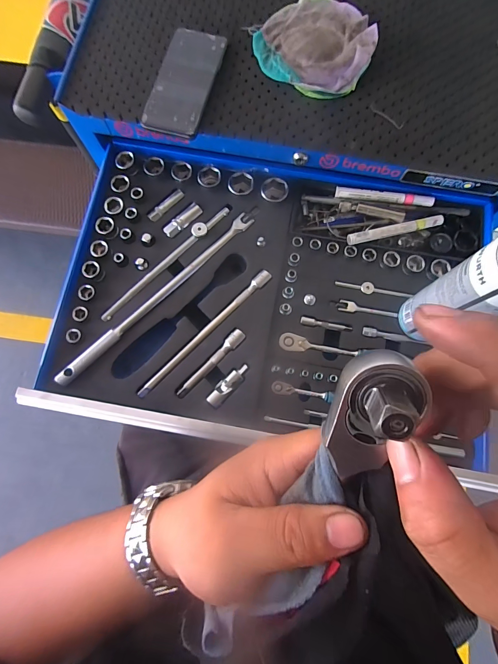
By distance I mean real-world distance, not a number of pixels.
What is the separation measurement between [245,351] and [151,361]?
13.1 centimetres

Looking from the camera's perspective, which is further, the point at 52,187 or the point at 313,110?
the point at 52,187

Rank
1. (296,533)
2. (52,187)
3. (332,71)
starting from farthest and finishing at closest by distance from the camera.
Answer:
(52,187) → (332,71) → (296,533)

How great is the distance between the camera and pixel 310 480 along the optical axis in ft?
0.497

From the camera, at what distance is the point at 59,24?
1.587 ft

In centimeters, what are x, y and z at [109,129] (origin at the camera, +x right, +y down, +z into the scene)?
(-19.6, -28.5, 45.0)

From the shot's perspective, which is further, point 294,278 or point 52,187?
point 52,187

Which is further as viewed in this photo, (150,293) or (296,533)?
(150,293)

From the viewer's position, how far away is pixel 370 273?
1.539 ft

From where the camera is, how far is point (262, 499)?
15.7 centimetres

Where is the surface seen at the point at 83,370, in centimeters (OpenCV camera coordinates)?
(-22.4, 5.2, 43.3)

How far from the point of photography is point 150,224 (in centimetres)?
47.9

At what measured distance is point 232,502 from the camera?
0.514 ft

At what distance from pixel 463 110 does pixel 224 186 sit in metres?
0.338

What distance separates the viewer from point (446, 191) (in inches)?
17.85

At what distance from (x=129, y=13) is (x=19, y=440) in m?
1.439

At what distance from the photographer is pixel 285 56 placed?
0.424m

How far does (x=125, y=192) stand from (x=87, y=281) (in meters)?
0.147

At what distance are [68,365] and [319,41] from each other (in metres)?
0.535

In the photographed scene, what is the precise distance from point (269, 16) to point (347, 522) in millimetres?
613

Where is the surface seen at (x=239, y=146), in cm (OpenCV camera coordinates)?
(-1.4, -28.1, 48.5)

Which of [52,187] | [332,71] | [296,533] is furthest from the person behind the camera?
[52,187]

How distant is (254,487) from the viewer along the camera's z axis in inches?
6.27
